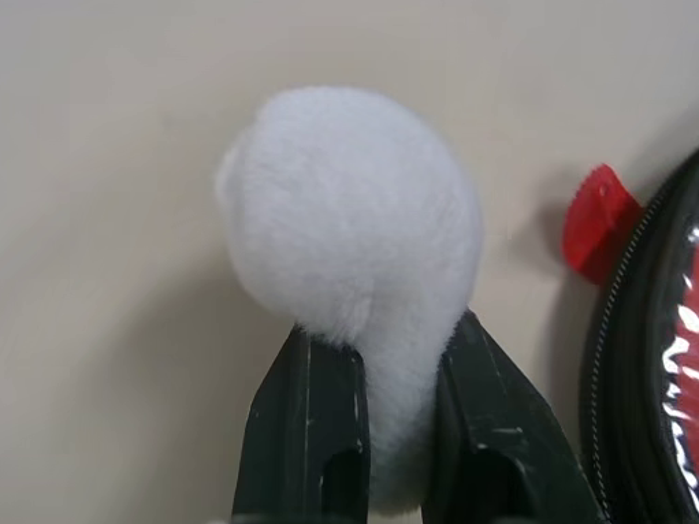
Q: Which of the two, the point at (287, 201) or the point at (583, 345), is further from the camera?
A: point at (583, 345)
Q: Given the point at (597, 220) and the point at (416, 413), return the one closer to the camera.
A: point at (416, 413)
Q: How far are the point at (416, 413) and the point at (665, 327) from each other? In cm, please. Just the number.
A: 7.9
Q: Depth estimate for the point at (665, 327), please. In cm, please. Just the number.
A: 12.0
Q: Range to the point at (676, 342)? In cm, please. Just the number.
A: 12.0
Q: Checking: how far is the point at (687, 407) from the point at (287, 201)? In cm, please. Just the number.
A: 10.3
